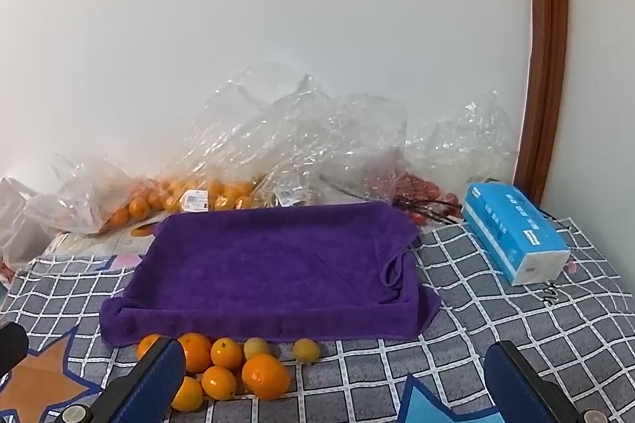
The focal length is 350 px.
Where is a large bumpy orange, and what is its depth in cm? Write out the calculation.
Position in the image: (266, 375)
Edge pixels: (248, 359), (283, 394)
Size in the image = √((283 - 248)² + (394 - 359)²) = 49 px
Physical size ≈ 4.2 cm
Depth = focal length · physical size / size in the image = 350 · 4.2 / 49 = 30.0 cm
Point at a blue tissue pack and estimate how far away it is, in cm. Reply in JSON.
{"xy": [529, 252], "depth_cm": 36.4}
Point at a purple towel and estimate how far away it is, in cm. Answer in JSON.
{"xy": [333, 270], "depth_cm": 43.8}
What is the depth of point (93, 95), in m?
0.51
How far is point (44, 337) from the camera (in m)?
0.33
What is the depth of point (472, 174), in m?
0.58
